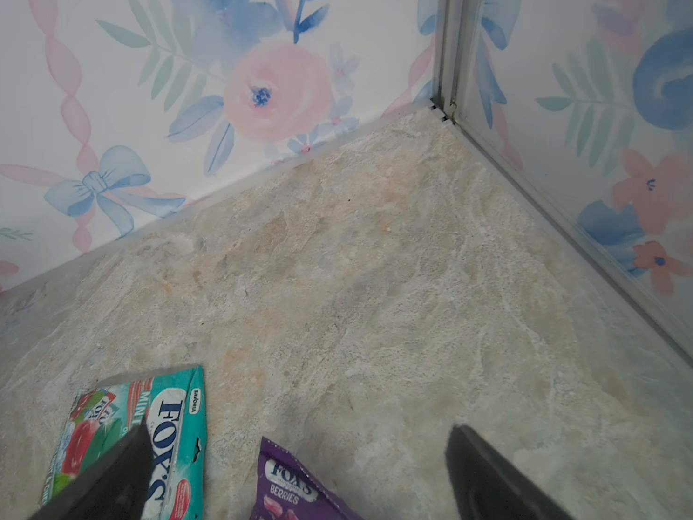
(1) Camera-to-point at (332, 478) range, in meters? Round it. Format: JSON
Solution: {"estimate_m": 0.25}
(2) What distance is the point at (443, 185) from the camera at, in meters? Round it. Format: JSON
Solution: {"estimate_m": 0.39}
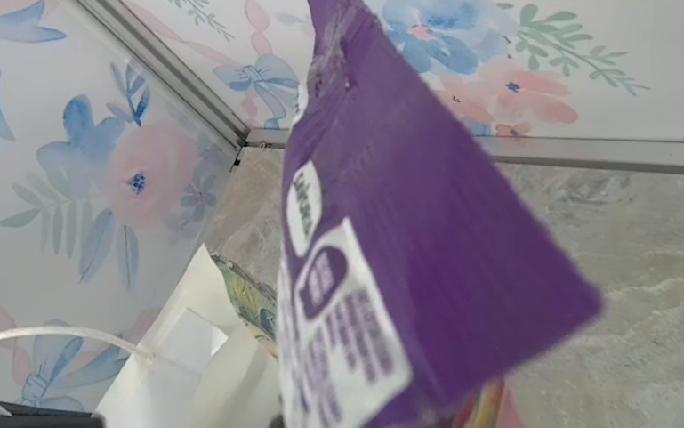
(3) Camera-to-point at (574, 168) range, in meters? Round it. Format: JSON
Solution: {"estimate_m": 0.56}
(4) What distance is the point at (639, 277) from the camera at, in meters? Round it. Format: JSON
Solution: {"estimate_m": 0.49}
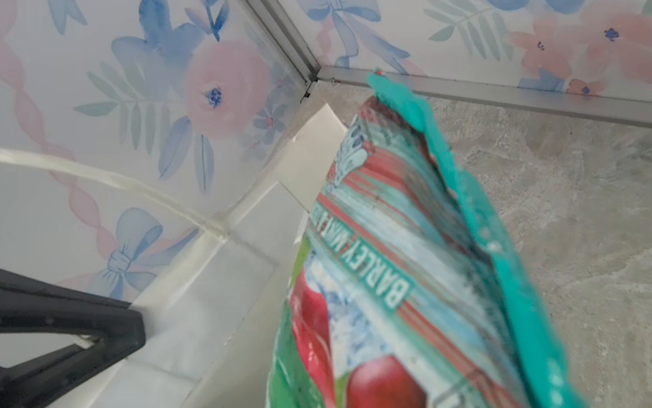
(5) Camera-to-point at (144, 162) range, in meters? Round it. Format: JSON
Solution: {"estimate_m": 0.59}
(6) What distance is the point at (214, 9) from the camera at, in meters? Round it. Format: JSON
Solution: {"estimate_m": 0.61}
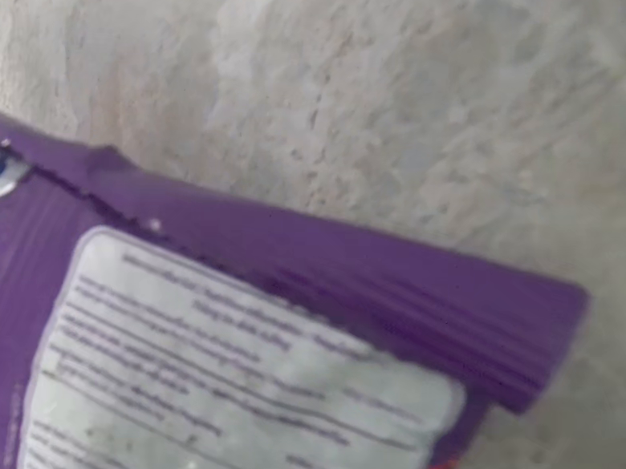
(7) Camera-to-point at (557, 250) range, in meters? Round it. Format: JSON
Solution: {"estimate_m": 0.08}
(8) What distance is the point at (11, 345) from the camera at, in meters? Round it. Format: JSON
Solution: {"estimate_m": 0.07}
